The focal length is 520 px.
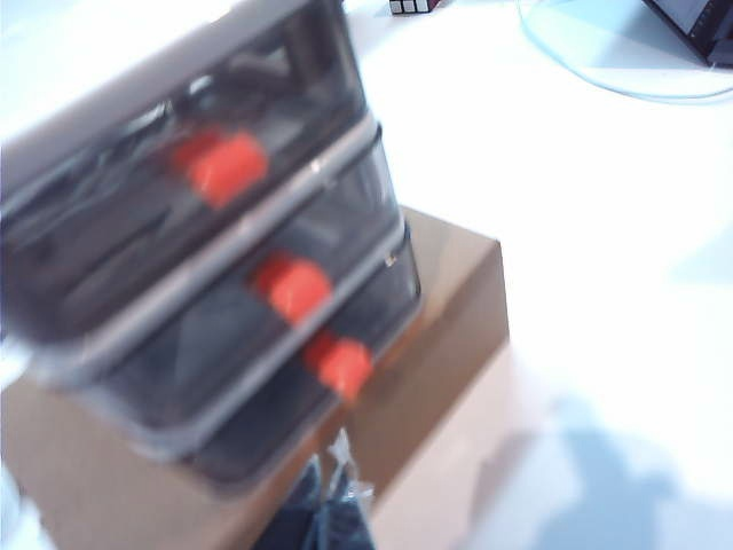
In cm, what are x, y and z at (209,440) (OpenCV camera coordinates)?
(-5.7, 5.6, 17.7)

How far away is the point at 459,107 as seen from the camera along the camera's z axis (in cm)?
51.0

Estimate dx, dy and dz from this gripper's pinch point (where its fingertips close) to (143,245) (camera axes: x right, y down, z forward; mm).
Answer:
(-48, -45, 33)

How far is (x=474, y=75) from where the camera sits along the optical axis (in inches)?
21.36

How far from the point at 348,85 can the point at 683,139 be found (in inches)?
14.16

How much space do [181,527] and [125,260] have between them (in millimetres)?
124

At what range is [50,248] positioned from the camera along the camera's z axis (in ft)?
0.378

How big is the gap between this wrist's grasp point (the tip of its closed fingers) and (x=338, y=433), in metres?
0.138

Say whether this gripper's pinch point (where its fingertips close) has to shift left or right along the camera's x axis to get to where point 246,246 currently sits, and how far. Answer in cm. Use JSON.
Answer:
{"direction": "left", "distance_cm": 2.7}

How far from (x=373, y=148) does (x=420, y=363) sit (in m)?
0.125

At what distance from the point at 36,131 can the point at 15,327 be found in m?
0.049

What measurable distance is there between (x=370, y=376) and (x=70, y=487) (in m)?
0.134

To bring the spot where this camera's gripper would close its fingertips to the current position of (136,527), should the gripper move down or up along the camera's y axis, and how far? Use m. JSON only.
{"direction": "down", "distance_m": 0.060}

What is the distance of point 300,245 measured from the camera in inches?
6.64

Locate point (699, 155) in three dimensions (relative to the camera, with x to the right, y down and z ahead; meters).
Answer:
(0.241, -0.091, 0.390)

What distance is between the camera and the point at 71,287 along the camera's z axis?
0.399ft

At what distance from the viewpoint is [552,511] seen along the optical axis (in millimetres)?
256

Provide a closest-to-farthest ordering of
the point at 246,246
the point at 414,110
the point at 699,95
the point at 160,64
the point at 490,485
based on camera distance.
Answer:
the point at 160,64 → the point at 246,246 → the point at 490,485 → the point at 699,95 → the point at 414,110

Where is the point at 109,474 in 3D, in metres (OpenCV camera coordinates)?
(-0.112, 0.083, 0.220)

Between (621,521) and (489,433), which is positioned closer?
(621,521)

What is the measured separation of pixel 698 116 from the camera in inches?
16.50

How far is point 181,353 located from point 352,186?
0.073 m

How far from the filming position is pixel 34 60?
11.9cm

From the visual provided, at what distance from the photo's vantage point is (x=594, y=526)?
0.247 meters

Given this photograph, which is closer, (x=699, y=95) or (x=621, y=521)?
(x=621, y=521)

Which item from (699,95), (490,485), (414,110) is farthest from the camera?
(414,110)

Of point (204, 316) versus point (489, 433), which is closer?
point (204, 316)
